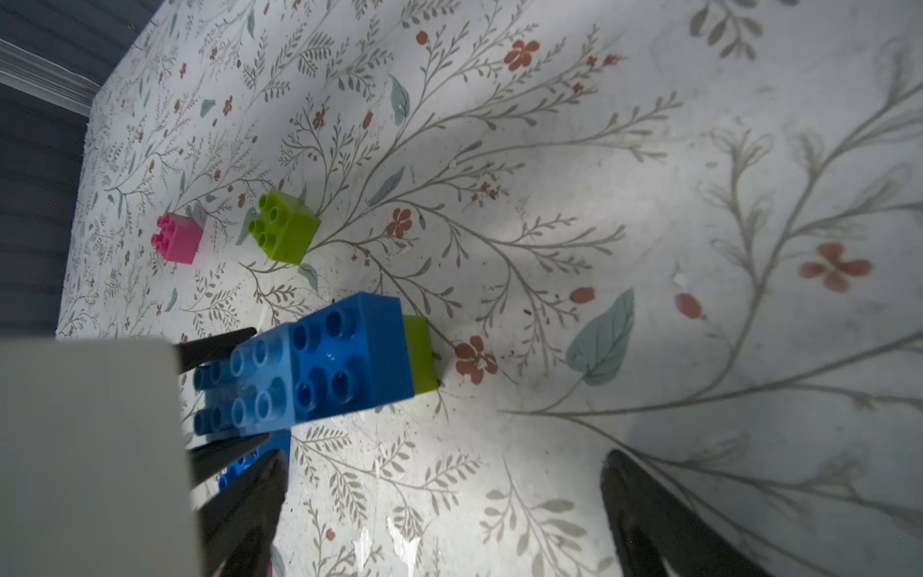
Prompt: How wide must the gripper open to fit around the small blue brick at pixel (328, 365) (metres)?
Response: 0.030 m

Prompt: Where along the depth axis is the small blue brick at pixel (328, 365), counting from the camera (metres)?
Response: The small blue brick at pixel (328, 365) sits about 0.099 m away.

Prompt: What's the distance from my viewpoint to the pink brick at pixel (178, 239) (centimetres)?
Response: Roughly 27.3 cm from the viewpoint.

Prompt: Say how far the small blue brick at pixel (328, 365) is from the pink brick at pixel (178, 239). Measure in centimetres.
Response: They're about 26.5 cm apart.

